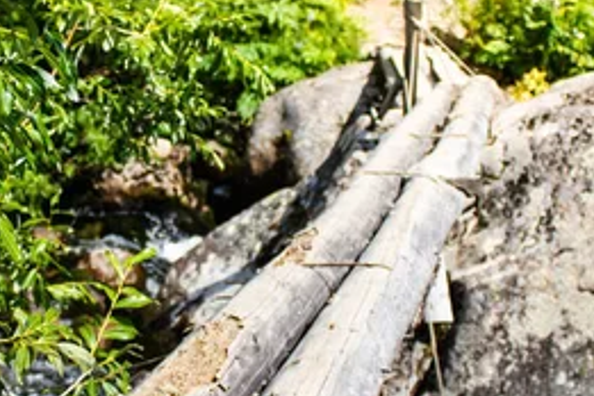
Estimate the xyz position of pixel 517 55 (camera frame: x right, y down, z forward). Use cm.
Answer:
(202, -132, 961)

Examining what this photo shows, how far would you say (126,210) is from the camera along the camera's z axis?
26.2 feet

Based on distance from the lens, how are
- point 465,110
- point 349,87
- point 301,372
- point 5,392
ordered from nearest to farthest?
point 5,392 < point 301,372 < point 465,110 < point 349,87

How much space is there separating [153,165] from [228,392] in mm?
4996

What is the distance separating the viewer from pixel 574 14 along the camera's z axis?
9.47 meters

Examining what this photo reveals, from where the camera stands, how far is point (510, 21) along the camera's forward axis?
978 centimetres

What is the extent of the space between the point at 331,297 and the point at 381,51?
390 cm

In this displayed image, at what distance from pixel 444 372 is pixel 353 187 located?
950mm

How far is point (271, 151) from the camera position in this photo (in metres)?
7.95

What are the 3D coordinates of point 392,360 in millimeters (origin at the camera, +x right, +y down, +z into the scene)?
(294, 510, 3252)

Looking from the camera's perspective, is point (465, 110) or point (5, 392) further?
point (465, 110)

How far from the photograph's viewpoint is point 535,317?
469cm

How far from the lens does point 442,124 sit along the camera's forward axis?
548 centimetres

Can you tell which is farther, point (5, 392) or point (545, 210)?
point (545, 210)

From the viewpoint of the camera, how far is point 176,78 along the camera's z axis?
15.1 ft

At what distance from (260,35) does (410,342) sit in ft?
16.6

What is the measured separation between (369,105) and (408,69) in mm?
868

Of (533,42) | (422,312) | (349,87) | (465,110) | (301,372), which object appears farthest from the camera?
(533,42)

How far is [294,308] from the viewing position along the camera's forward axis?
3041 millimetres

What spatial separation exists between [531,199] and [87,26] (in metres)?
2.68

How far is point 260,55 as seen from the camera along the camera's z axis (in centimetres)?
882

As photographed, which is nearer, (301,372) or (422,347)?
(301,372)

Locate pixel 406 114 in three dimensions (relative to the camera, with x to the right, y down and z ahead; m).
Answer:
(0.60, -0.46, 5.69)
